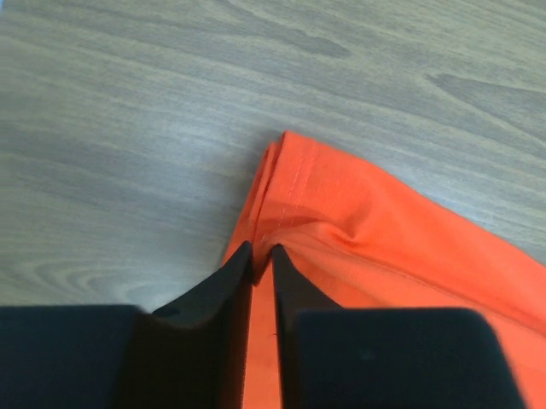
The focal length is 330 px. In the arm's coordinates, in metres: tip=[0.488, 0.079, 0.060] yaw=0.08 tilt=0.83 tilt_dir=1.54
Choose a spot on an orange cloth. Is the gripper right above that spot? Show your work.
Orange cloth: pixel (372, 242)
Where the gripper would land: (257, 234)
Error right in the image ≈ 0.067 m
Error up in the image ≈ -0.007 m
Image right, in the arm's axes = (cos(yaw), sin(yaw)) = (cos(0.08), sin(0.08)) = (0.997, 0.080)
Image up, in the arm's axes = (-sin(yaw), cos(yaw)) = (-0.080, 0.997)
Move = error right × image right + error up × image up = 0.067 × (0.997, 0.080) + (-0.007) × (-0.080, 0.997) = (0.067, -0.002) m
Target = tip + move = (0.488, 0.079) + (0.067, -0.002) = (0.555, 0.077) m
Distance to move = √(0.067² + (-0.002)²) = 0.067 m
Lined up (within 0.02 m)? 0.067 ≥ 0.02, so no
